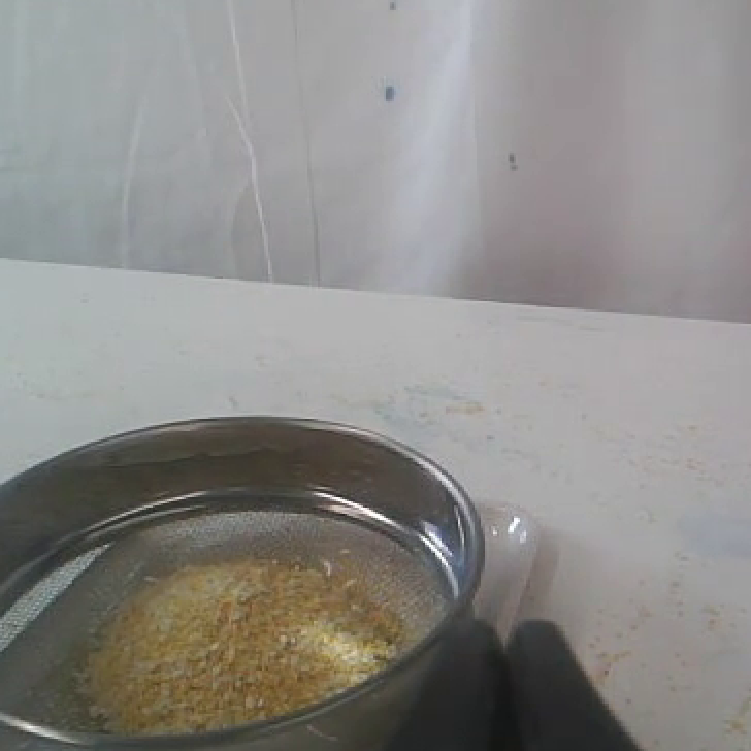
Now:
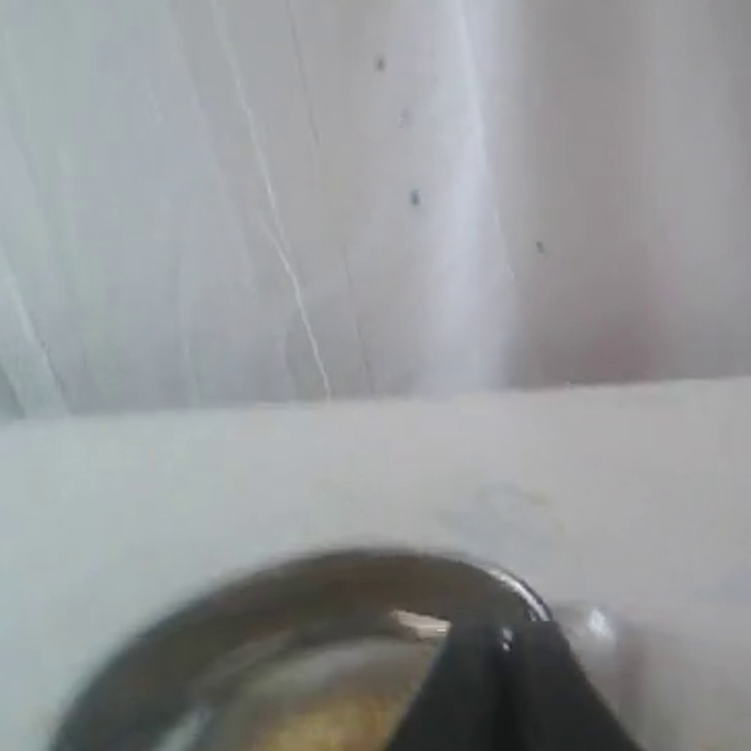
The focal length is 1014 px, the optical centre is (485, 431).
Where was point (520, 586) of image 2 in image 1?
[446, 479]
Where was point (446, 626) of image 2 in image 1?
[363, 506]
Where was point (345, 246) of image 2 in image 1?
[311, 123]
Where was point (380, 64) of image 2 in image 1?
out of view
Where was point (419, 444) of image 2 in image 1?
[358, 335]
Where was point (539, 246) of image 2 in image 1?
[510, 156]
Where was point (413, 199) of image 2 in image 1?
[388, 94]
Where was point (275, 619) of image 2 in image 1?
[186, 473]
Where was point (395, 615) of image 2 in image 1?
[311, 489]
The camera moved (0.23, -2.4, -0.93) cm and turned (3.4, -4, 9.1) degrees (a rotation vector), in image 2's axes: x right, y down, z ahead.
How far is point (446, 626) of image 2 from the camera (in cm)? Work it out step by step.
In image 1: (363, 506)
Lens distortion: small
With the camera's turn undone = (363, 506) rotated by (-3.4, 4, -9.1) degrees = (452, 579)
Disparity in y = 579 - 626 = -47 px
Pixels from centre = 579 - 431 = 148 px
Depth = (focal length × move down - pixels from centre × move ahead) / disparity = (1014 × (-2.4) - 148 × (-0.93)) / (-47) = (-2433.6 - (-137.64)) / (-47) = -2295.96 / (-47) = 48.9 cm
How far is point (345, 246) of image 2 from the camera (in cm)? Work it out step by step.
In image 1: (311, 123)
Lens distortion: small
With the camera's turn undone = (311, 123) rotated by (-3.4, 4, -9.1) degrees = (344, 215)
Disparity in y = 215 - 246 = -31 px
Pixels from centre = 215 - 431 = -216 px
Depth = (focal length × move down - pixels from centre × move ahead) / disparity = (1014 × (-2.4) - (-216) × (-0.93)) / (-31) = (-2433.6 - 200.88) / (-31) = -2634.48 / (-31) = 85.0 cm
